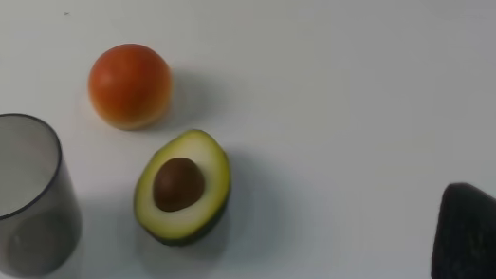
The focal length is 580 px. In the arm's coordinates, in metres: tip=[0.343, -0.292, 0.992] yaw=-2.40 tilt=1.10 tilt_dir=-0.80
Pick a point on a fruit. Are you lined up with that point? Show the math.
Fruit: at (129, 85)
Where the gripper would land if it went straight down: below the picture
Gap right in the picture ≈ -0.052 m
Gap up in the picture ≈ 0.198 m
Picture right, in the arm's axes = (cos(yaw), sin(yaw)) = (cos(-2.40), sin(-2.40)) = (-0.737, -0.675)
Picture up, in the arm's axes = (-sin(yaw), cos(yaw)) = (0.675, -0.737)
Move = gap right × picture right + gap up × picture up = -0.052 × (-0.737, -0.675) + 0.198 × (0.675, -0.737) = (0.172, -0.111) m
Target = tip + move = (0.343, -0.292) + (0.172, -0.111) = (0.515, -0.403) m
Length of the move = √(0.172² + (-0.111)²) = 0.205 m
Lined up (within 0.02 m)? 0.205 ≥ 0.02, so no
